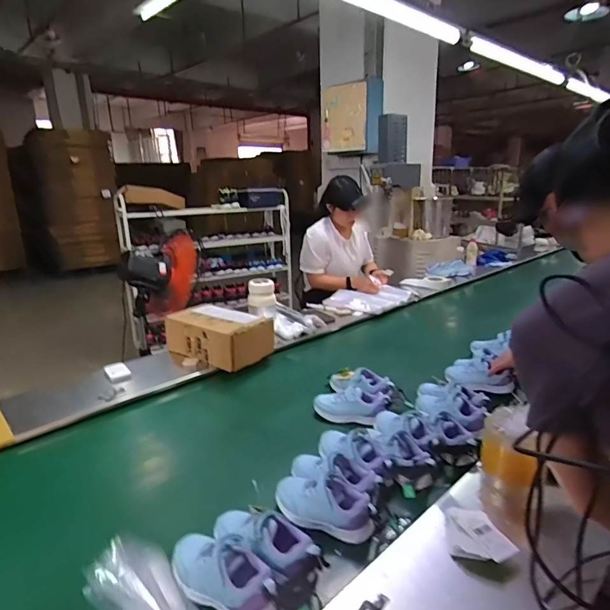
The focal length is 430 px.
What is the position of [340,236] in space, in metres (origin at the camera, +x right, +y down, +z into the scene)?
(0.181, -0.345, 2.168)

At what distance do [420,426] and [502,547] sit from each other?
322 millimetres

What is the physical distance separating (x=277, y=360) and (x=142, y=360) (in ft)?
1.382

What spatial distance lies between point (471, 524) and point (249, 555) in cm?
33.8

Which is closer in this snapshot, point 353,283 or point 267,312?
point 267,312

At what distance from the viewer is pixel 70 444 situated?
100.3cm

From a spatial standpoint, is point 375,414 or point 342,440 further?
point 375,414

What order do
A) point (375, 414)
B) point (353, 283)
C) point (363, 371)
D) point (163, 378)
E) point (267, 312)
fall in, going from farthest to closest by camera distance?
1. point (353, 283)
2. point (267, 312)
3. point (163, 378)
4. point (363, 371)
5. point (375, 414)

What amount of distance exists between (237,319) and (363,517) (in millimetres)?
839

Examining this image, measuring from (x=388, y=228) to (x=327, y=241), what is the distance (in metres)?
0.842

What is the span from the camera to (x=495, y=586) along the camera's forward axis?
603 millimetres

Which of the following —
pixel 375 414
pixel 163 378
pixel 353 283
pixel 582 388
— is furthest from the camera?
pixel 353 283

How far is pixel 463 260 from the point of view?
8.962 ft

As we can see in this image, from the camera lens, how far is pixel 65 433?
1.018 meters

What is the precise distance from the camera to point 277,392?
118.6 centimetres

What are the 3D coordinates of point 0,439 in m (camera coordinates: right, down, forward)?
(-0.685, 0.303, 0.970)

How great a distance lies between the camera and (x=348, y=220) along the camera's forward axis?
2058mm

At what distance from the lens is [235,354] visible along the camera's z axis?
1.275 m

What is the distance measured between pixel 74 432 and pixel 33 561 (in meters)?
0.265

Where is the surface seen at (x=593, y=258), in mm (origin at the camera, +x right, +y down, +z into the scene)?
(520, -85, 778)

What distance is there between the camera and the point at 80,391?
1.145 m

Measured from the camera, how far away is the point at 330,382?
122.0 cm

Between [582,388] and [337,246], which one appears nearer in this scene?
[582,388]
